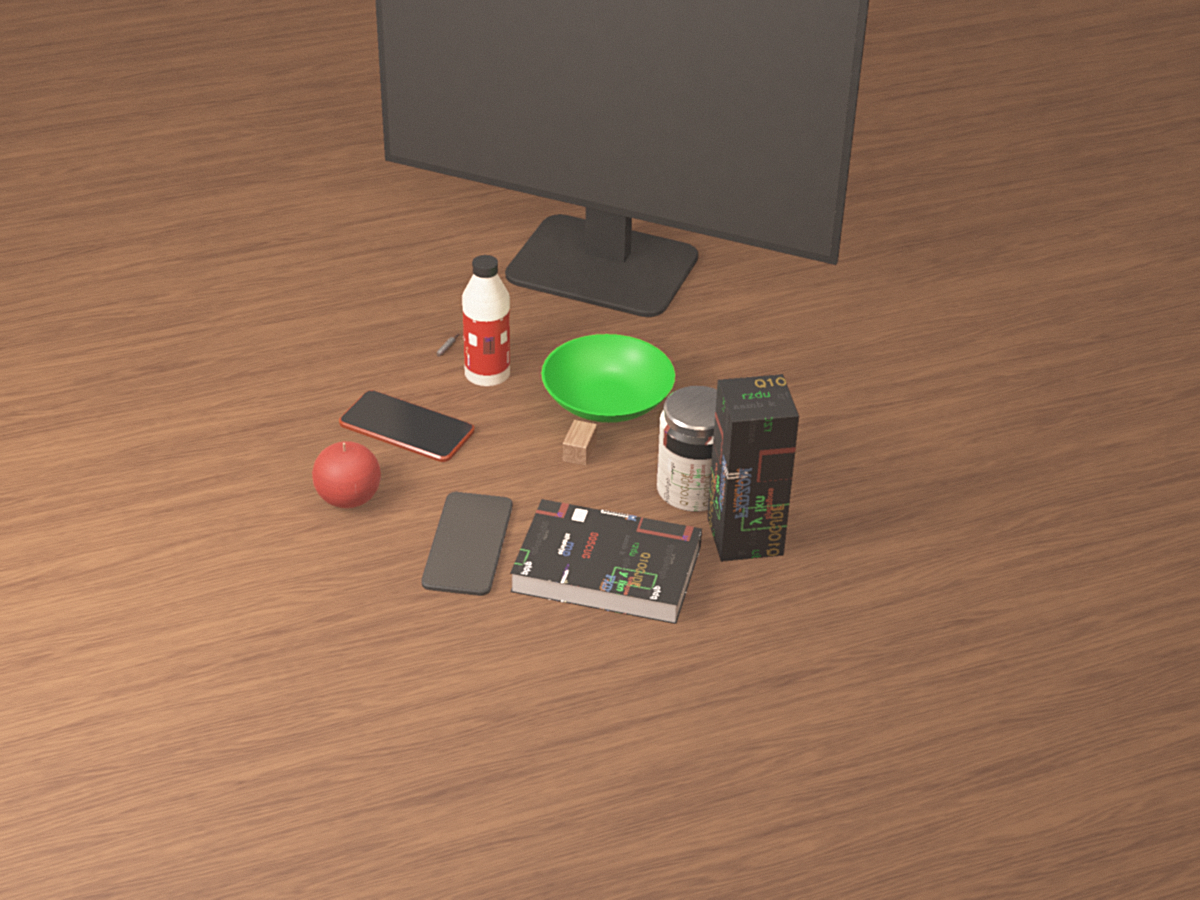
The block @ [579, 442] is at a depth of 218 cm.
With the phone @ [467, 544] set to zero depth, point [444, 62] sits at 32 cm.
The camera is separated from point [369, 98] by 282 cm.
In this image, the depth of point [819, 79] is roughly 221 cm.
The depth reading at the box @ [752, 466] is 199 cm.
